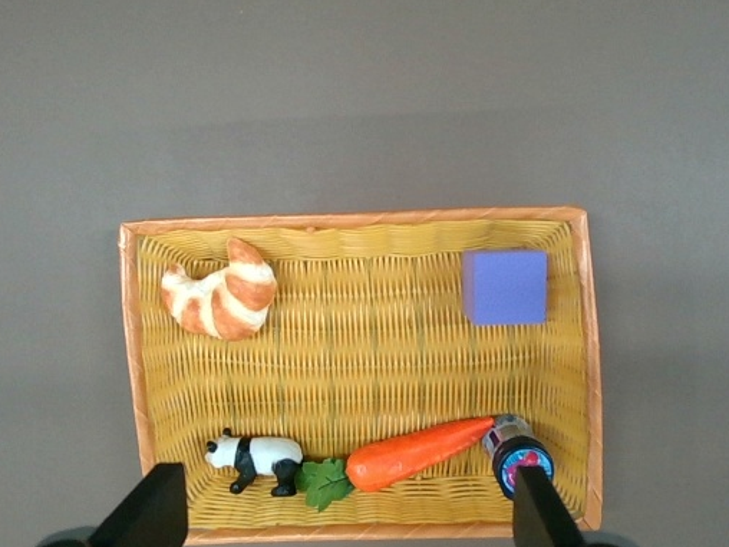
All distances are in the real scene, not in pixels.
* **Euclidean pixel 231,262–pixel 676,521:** 19.5 inches
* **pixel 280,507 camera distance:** 19.9 inches
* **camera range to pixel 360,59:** 20.6 inches
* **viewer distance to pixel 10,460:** 21.8 inches
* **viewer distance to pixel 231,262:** 19.1 inches
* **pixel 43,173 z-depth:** 21.3 inches
